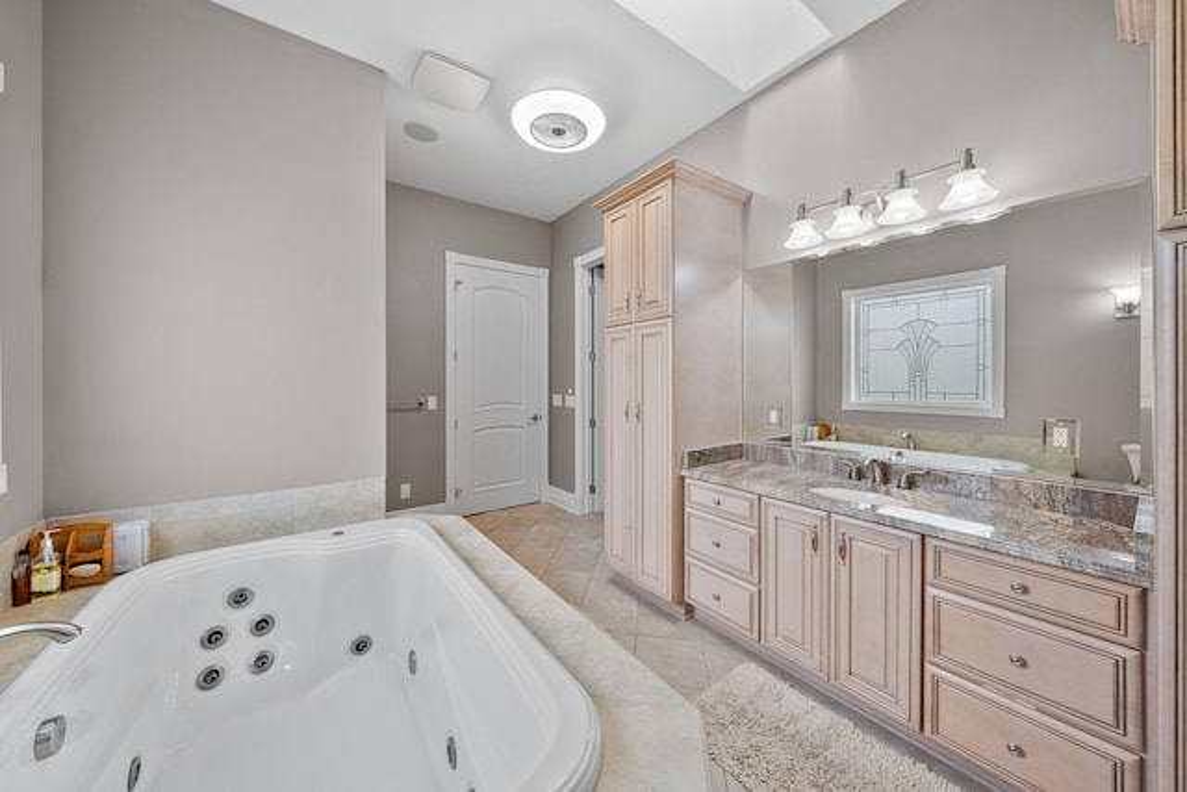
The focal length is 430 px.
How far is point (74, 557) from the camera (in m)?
1.438
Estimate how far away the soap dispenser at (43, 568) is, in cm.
132.5
